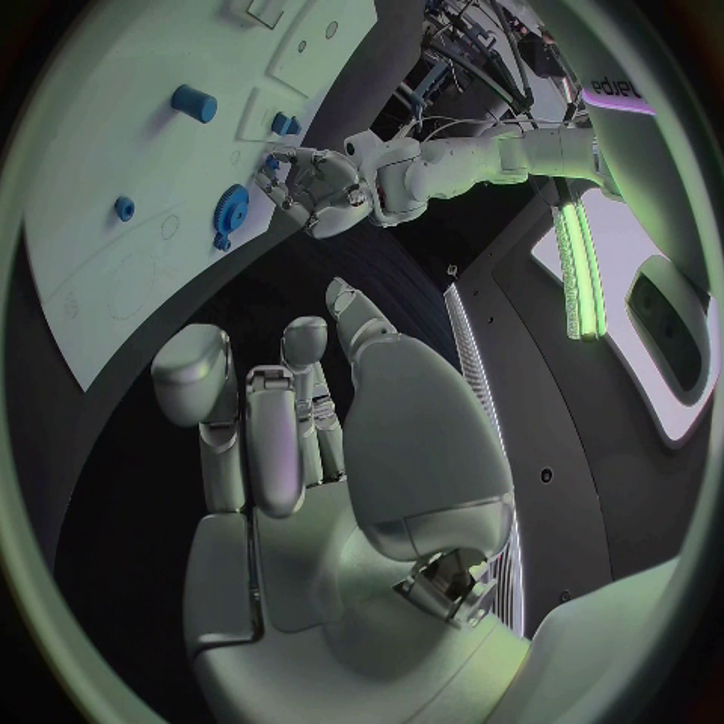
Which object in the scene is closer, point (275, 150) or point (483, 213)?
point (275, 150)

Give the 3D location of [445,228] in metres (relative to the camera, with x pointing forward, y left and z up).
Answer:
(2.583, -1.312, 1.564)

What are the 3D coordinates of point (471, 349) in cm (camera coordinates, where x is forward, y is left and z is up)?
(214.6, -133.8, 11.0)

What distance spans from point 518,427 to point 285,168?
1944mm

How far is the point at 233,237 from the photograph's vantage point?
0.919 ft

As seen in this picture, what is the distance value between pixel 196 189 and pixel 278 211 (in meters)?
0.286

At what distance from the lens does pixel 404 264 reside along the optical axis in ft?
7.324

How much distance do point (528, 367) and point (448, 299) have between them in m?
1.678

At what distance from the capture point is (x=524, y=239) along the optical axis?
2.052 m

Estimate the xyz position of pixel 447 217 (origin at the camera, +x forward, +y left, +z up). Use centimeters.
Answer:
(251.1, -132.1, 167.2)

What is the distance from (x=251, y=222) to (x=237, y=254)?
0.232ft

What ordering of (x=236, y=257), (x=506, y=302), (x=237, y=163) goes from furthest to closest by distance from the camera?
1. (x=506, y=302)
2. (x=236, y=257)
3. (x=237, y=163)

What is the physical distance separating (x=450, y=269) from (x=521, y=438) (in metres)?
2.350

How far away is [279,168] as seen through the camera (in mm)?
272

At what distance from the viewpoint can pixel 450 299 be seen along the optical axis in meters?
2.893

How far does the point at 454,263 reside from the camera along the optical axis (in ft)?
9.356

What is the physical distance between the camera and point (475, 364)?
6.569ft

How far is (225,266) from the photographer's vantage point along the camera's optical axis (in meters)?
0.328

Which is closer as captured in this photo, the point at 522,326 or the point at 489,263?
the point at 522,326

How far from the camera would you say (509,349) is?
1723mm

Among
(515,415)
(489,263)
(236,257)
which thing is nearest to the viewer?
(236,257)

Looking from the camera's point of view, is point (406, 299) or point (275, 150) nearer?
point (275, 150)

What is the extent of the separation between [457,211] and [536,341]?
1897 mm
